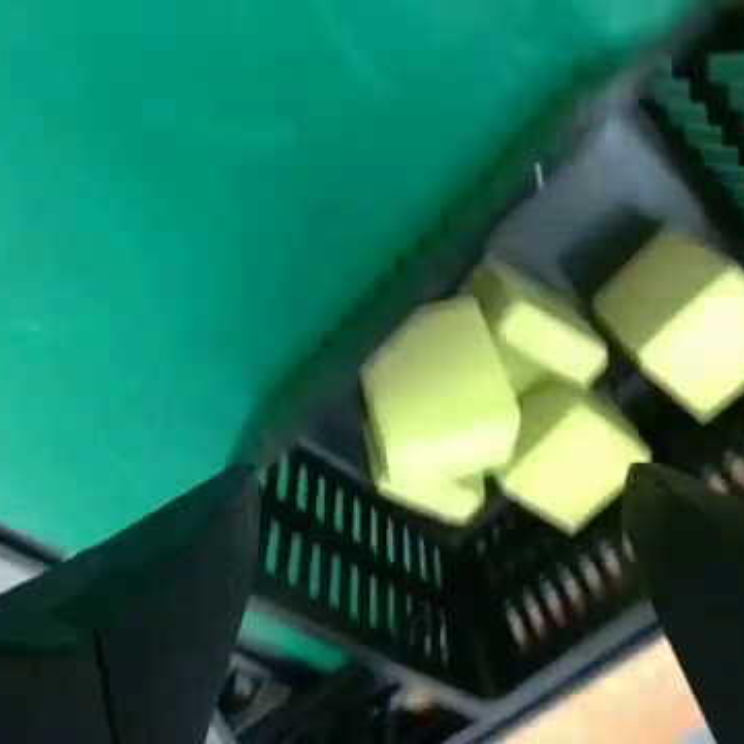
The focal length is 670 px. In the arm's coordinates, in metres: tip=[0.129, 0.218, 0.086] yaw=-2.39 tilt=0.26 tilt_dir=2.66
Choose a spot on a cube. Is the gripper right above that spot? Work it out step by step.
Cube: at (445, 414)
Spot straight below the gripper: (391, 256)
Offset right in the image ≈ 0.009 m
Offset up in the image ≈ -0.022 m
Image right, in the arm's axes = (cos(yaw), sin(yaw)) = (cos(-2.39), sin(-2.39)) = (-0.731, -0.683)
Image up, in the arm's axes = (-sin(yaw), cos(yaw)) = (0.683, -0.731)
Move = offset right · image right + offset up · image up = 0.009 · (-0.731, -0.683) + (-0.022) · (0.683, -0.731) = (-0.022, 0.010) m
New position = tip + move = (0.129, 0.218) + (-0.022, 0.010) = (0.107, 0.228) m
Distance to move = √((-0.022)² + 0.010²) = 0.024 m
Lined up (within 0.02 m)? 0.024 ≥ 0.02, so no
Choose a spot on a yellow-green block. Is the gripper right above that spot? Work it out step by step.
Yellow-green block: at (701, 329)
Spot straight below the gripper: (391, 256)
Offset right in the image ≈ 0.074 m
Offset up in the image ≈ -0.006 m
Image right, in the arm's axes = (cos(yaw), sin(yaw)) = (cos(-2.39), sin(-2.39)) = (-0.731, -0.683)
Image up, in the arm's axes = (-sin(yaw), cos(yaw)) = (0.683, -0.731)
Move = offset right · image right + offset up · image up = 0.074 · (-0.731, -0.683) + (-0.006) · (0.683, -0.731) = (-0.058, -0.046) m
New position = tip + move = (0.129, 0.218) + (-0.058, -0.046) = (0.071, 0.172) m
Distance to move = √((-0.058)² + (-0.046)²) = 0.074 m
Lined up (within 0.02 m)? 0.074 ≥ 0.02, so no
